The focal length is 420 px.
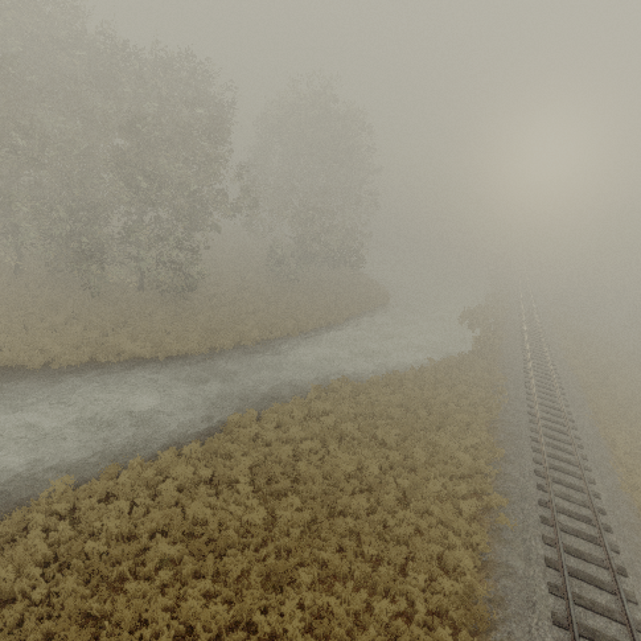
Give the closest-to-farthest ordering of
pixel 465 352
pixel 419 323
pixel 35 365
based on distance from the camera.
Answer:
pixel 35 365 < pixel 465 352 < pixel 419 323

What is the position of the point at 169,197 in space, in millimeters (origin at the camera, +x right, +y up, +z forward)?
(-8383, 6932, 24712)

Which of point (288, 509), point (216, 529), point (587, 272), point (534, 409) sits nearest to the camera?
point (216, 529)

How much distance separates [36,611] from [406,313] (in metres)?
34.3

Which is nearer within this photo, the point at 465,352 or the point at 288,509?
the point at 288,509

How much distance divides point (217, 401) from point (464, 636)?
42.1 ft

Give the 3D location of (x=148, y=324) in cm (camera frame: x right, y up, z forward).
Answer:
(-981, -24, 2537)

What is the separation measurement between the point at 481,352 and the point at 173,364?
72.4 ft

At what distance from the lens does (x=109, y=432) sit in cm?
1594

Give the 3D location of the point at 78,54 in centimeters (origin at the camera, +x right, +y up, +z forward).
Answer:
(-1348, 1495, 2512)

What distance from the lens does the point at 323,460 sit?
16.3m

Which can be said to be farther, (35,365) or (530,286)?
(530,286)

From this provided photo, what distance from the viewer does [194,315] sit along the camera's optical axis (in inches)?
1092

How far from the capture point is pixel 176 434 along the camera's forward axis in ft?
53.9

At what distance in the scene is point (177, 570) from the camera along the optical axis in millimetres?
10966

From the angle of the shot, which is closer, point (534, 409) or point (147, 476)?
point (147, 476)

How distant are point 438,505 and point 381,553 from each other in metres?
3.47

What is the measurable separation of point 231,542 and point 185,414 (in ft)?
23.3

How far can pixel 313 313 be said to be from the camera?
32522mm

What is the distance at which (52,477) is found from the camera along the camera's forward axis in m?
13.4

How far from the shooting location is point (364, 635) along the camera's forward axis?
9.56m

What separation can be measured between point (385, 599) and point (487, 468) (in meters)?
7.94
